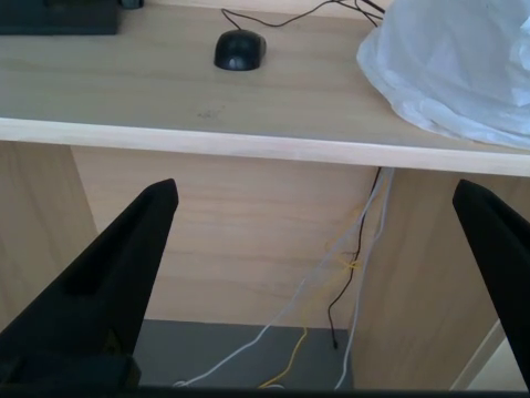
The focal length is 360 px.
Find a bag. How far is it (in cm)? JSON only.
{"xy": [509, 72], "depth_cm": 22.7}
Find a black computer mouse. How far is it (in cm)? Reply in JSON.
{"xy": [241, 43], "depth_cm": 37.6}
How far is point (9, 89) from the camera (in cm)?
31.0
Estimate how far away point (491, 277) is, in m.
0.106
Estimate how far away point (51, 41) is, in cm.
41.9
